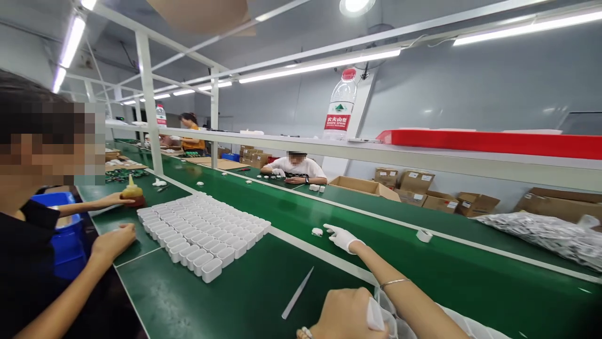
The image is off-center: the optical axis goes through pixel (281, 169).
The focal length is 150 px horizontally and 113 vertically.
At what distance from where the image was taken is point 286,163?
144.6 cm

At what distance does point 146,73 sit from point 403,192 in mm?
3873

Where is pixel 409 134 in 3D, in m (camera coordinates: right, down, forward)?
(0.258, -0.095, 0.303)

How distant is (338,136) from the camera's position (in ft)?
1.383

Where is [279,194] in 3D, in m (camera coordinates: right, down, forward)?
(-0.016, 0.203, 0.951)

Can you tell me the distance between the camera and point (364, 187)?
62.13 inches

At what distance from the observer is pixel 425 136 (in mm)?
293

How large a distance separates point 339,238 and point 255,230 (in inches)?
10.88

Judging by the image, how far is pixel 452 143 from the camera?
0.288 m

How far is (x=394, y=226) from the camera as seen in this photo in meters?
0.649

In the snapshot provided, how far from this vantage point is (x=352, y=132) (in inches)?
127.89

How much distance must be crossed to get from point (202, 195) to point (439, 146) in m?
0.891

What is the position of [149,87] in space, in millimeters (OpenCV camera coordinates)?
(-814, -674, 915)

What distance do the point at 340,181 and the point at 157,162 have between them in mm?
1765

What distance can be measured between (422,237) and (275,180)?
3.173 ft

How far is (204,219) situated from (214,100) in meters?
1.260

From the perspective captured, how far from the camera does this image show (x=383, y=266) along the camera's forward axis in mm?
333

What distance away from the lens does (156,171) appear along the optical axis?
1224mm
